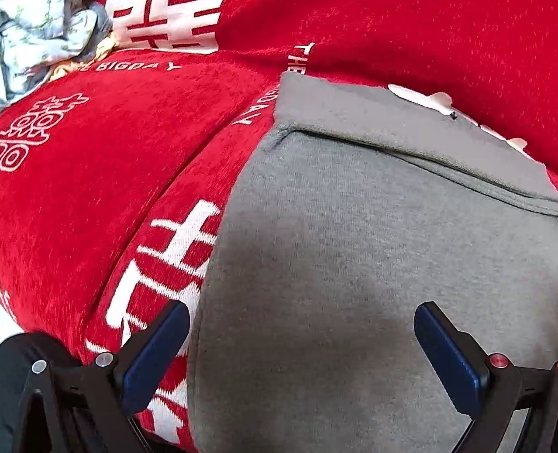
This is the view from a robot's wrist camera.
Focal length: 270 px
Camera distance of the point at (176,62)? Use a full sentence.
From where the picture was taken, the point at (176,62) is about 15 inches away.
At what distance from the camera does the point at (88,138) appear? Use a full sentence.
The z-distance from the camera to the point at (88,138) is 10 inches.
the depth at the point at (288,72)? Use a full sentence.
In camera coordinates, the point at (288,72) has a depth of 13 inches.
Is distance camera to the point at (221,15) smaller than 7 inches?
nope
From this vantage point, how far off is the point at (460,423)? Use a full sentence.
The camera sees the point at (460,423) at a depth of 4 inches.
What distance is the point at (277,214) from the camera at? Use a full sentence.
The point at (277,214) has a depth from the camera of 7 inches.
Looking at this photo, what's the depth of the point at (252,438)? Use a full sentence.
The point at (252,438) has a depth from the camera of 4 inches.
How far are the point at (277,214) and the point at (88,138) from each other? Use a full sentence.
Between the point at (277,214) and the point at (88,138), the distance is 10 inches.
